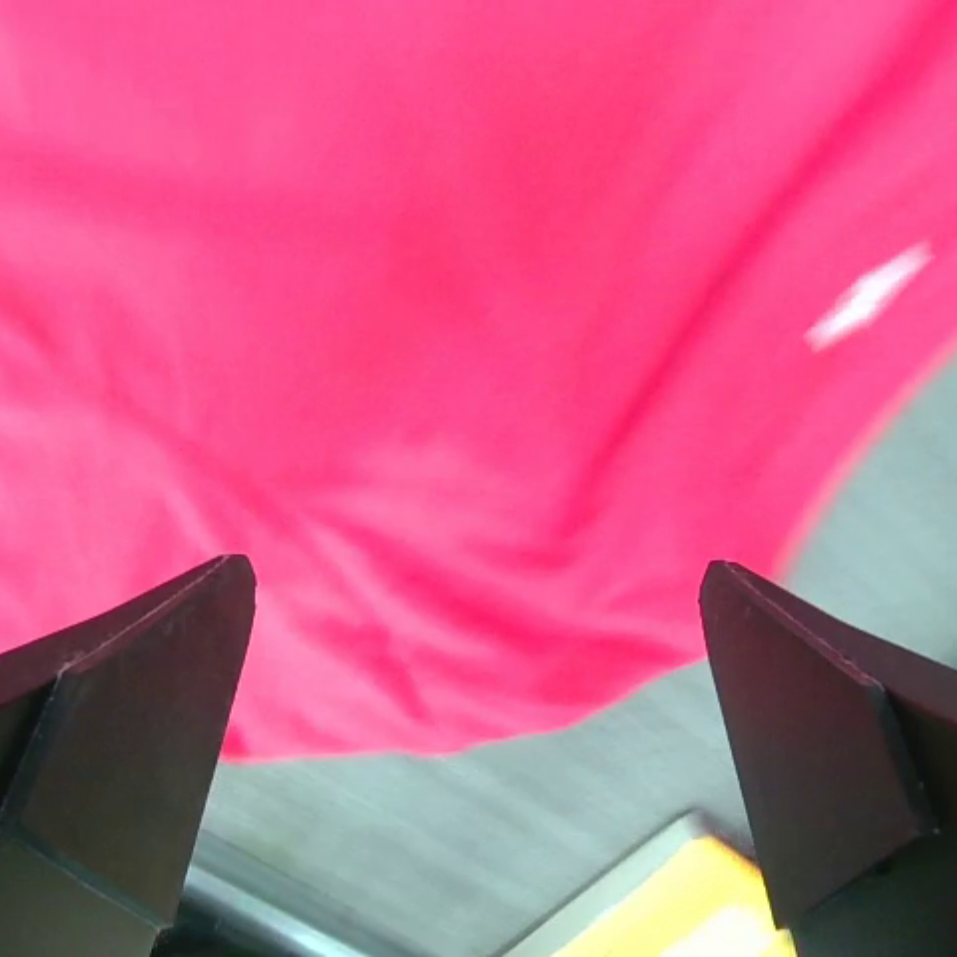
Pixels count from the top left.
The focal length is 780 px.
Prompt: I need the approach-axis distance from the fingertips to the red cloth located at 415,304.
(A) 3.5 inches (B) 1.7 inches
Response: A

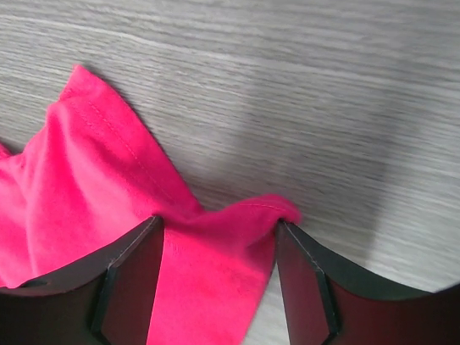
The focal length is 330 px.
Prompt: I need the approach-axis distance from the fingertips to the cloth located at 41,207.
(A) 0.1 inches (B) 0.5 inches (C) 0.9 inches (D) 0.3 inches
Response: C

